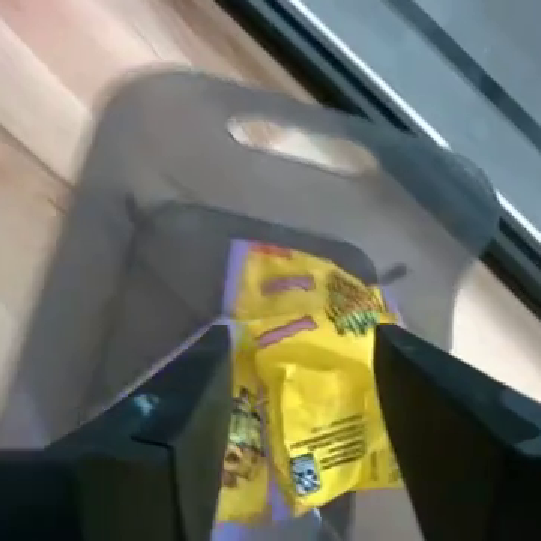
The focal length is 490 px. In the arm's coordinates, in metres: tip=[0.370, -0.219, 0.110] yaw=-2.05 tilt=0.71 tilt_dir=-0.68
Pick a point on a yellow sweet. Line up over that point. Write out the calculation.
Yellow sweet: at (310, 368)
Going straight down, the gripper lands at: (262, 386)
Error right in the picture: about 0.018 m
Error up in the picture: about 0.007 m
Picture right, in the arm's axes = (cos(yaw), sin(yaw)) = (cos(-2.05), sin(-2.05)) = (-0.461, -0.887)
Picture up, in the arm's axes = (-sin(yaw), cos(yaw)) = (0.887, -0.461)
Move = error right * picture right + error up * picture up = 0.018 * (-0.461, -0.887) + 0.007 * (0.887, -0.461) = (-0.002, -0.019) m
Goal = tip + move = (0.370, -0.219) + (-0.002, -0.019) = (0.368, -0.238) m
Length of the move = sqrt((-0.002)^2 + (-0.019)^2) = 0.019 m
Already lined up (within 0.02 m)? 0.019 < 0.02, so yes
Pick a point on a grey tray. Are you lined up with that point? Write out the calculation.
Grey tray: at (93, 271)
Going straight down, the gripper lands at: (262, 386)
Error right in the picture: about -0.071 m
Error up in the picture: about 0.051 m
Picture right, in the arm's axes = (cos(yaw), sin(yaw)) = (cos(-2.05), sin(-2.05)) = (-0.461, -0.887)
Picture up, in the arm's axes = (-sin(yaw), cos(yaw)) = (0.887, -0.461)
Move = error right * picture right + error up * picture up = -0.071 * (-0.461, -0.887) + 0.051 * (0.887, -0.461) = (0.078, 0.039) m
Goal = tip + move = (0.370, -0.219) + (0.078, 0.039) = (0.448, -0.180) m
Length of the move = sqrt(0.078^2 + 0.039^2) = 0.087 m
Lined up (within 0.02 m)? 0.087 >= 0.02, so no
